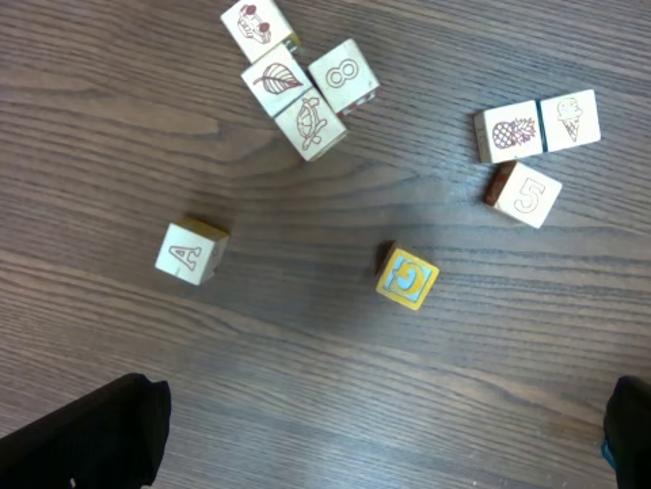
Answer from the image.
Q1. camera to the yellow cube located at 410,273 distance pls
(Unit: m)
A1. 0.265 meters

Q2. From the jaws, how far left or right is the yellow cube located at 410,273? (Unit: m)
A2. Right 0.024 meters

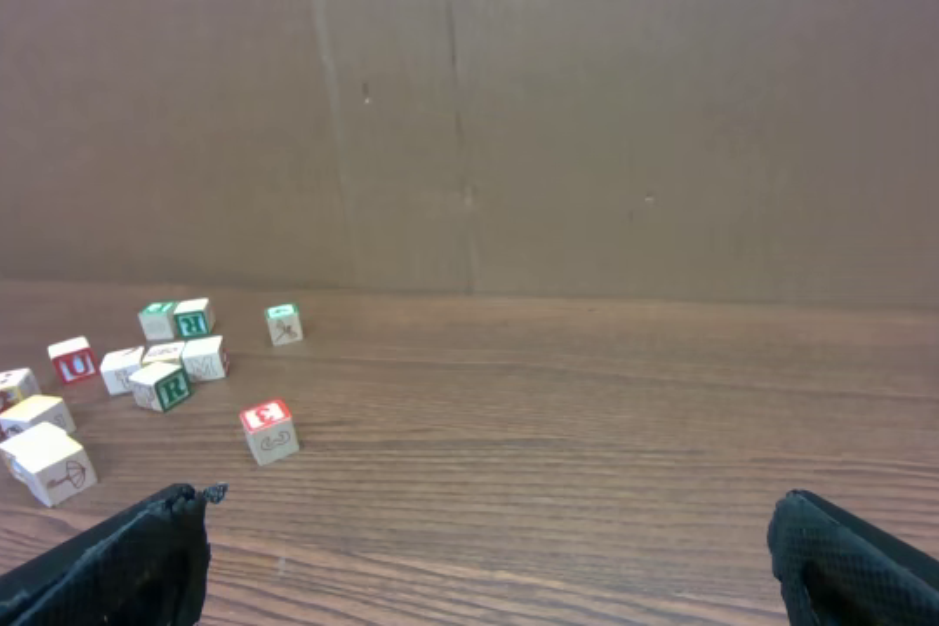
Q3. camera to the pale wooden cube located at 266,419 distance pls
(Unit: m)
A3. 0.396 meters

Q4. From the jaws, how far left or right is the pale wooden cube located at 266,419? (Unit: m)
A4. Left 0.168 meters

